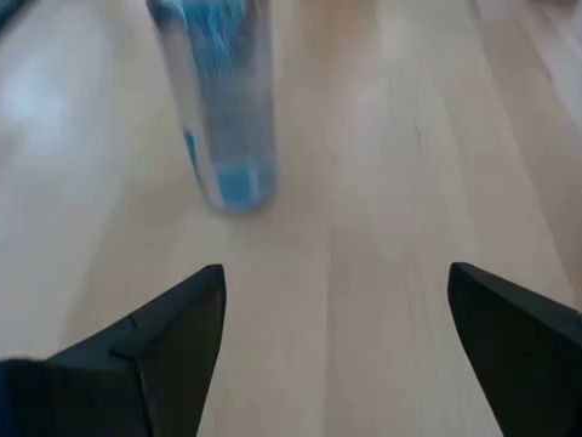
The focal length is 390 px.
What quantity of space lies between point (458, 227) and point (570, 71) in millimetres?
216

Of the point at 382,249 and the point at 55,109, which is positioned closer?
the point at 382,249

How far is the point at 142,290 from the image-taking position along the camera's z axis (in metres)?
0.219

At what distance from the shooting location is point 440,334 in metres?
0.201

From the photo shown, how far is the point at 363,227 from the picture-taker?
0.241 metres

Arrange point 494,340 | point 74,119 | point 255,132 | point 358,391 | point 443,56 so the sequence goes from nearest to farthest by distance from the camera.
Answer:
1. point 494,340
2. point 358,391
3. point 255,132
4. point 74,119
5. point 443,56

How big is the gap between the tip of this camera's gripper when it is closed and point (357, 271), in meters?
0.118

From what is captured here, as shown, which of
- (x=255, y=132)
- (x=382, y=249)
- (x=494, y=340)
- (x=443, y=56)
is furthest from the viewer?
(x=443, y=56)

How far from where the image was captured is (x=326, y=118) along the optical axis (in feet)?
0.990

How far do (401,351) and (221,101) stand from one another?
0.153 m

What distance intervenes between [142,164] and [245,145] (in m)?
0.102

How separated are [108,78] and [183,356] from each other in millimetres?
331

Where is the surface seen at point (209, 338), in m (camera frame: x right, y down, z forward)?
(-0.019, 0.027, 0.089)

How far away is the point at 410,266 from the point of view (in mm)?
224

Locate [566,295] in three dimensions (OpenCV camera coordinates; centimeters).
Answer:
(15.3, 4.3, 21.2)

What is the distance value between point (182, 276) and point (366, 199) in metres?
0.124

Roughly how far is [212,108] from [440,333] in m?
0.163

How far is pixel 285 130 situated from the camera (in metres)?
0.294

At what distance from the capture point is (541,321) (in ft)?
0.227

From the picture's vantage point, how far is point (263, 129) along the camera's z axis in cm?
21.3

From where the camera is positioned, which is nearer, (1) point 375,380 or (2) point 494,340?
(2) point 494,340

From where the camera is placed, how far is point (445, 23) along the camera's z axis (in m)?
0.382

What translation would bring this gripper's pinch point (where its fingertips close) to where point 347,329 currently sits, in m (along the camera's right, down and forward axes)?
(0.017, 0.040, 0.095)

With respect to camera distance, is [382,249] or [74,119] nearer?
[382,249]

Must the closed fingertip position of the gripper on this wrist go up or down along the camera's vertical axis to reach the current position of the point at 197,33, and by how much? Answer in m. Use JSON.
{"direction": "up", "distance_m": 0.096}

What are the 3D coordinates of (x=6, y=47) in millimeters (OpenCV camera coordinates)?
(-268, -160, 368)

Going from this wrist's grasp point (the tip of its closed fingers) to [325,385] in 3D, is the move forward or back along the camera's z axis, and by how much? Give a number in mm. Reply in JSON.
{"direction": "forward", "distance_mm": 79}
